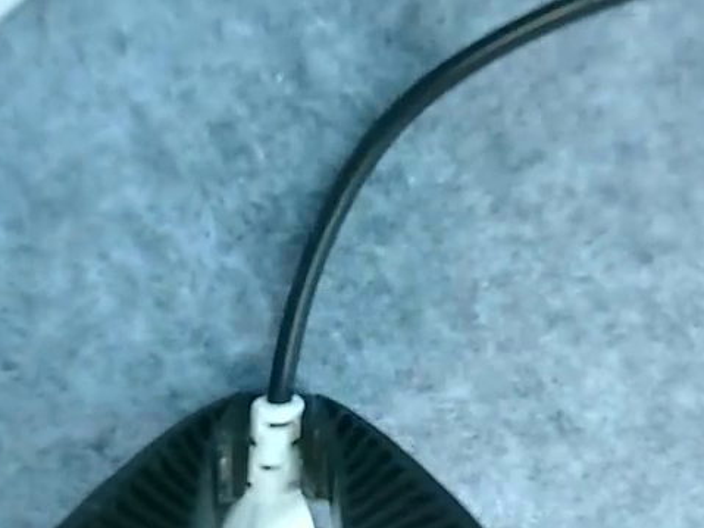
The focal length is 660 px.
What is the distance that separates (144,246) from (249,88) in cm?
2.9

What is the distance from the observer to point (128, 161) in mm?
100

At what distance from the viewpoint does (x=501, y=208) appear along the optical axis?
111mm

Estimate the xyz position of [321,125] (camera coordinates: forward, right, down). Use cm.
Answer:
(10.3, -0.5, -2.1)

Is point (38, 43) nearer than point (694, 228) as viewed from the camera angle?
Yes

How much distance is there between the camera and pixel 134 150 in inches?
3.94

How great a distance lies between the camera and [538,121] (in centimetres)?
10.8

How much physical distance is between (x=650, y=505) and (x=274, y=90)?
10.7 centimetres

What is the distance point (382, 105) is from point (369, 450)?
5.4 centimetres

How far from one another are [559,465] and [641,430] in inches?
0.66

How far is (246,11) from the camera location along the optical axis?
98 millimetres

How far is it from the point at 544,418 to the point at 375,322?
0.04m

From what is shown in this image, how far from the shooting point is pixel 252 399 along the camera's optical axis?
11.2 centimetres

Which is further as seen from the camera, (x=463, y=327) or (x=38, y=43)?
(x=463, y=327)

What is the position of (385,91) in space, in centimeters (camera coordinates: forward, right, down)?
(10.3, 0.5, -2.6)

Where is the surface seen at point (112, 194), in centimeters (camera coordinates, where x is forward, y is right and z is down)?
(10.1, -3.7, -1.1)

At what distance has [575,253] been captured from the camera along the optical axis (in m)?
0.12

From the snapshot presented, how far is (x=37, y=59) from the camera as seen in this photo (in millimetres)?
95

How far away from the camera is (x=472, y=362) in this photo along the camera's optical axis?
0.12 m

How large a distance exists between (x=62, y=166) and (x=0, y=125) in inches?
0.40

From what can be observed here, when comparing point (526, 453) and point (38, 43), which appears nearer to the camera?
point (38, 43)
